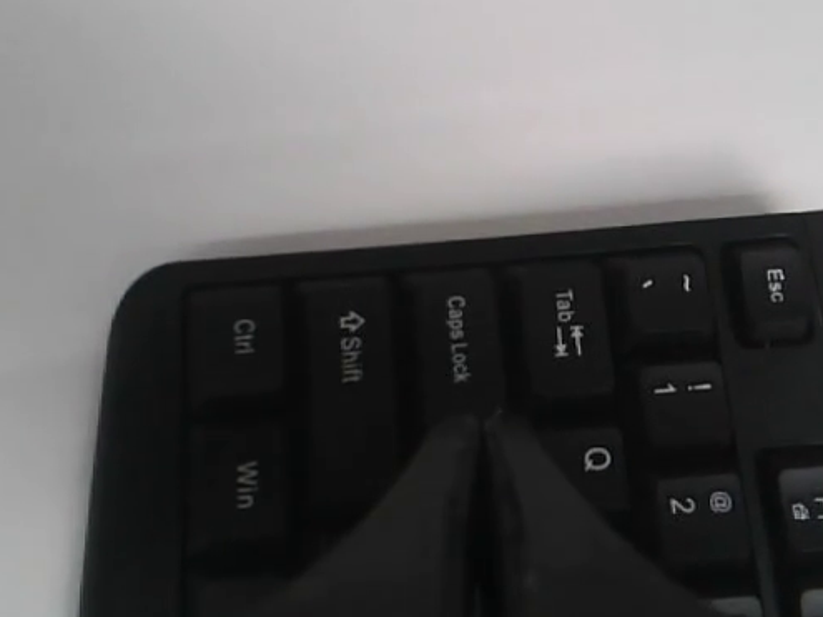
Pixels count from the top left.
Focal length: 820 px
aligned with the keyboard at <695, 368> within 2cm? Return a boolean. False
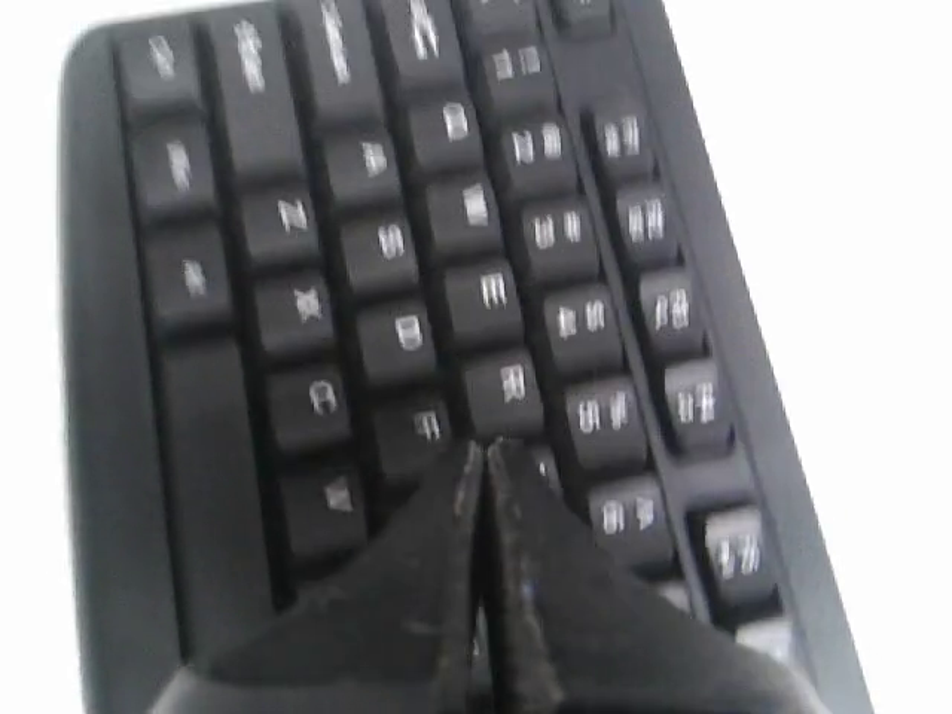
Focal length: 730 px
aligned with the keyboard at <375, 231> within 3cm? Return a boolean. False
